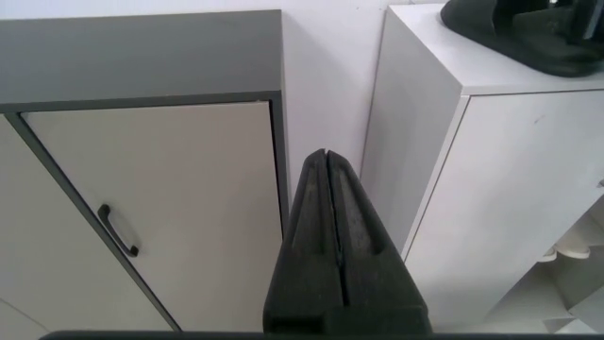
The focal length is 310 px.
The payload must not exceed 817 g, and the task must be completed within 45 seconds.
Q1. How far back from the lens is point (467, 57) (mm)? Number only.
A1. 364

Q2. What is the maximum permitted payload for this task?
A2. 817 g

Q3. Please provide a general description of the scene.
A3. Two cabinets with pale doors stand near a white wall, one on the left with a grey top and one on the right with a white top. A black object rests on the right-hand cabinet, and open shelving is partly visible at the lower right. The dark gripper extends into view from the bottom centre.

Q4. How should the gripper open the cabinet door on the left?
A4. Grasp the handle and pull gently.

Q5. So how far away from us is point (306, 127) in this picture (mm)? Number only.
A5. 706

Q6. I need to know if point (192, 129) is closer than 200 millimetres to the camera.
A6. no

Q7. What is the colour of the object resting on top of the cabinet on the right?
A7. The object is black.

